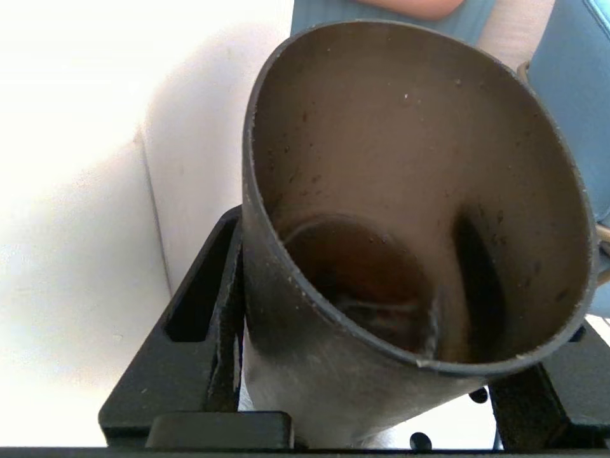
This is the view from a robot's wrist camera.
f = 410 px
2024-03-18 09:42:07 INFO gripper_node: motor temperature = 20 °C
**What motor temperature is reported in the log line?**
20 °C

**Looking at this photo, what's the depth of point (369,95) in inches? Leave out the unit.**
3.6

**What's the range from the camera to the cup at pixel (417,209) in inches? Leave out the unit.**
4.2

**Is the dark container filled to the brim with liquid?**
No, it is not.

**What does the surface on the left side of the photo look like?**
It is a bright, white surface with a thin seam or crease running along it.

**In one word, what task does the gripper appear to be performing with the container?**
Holding

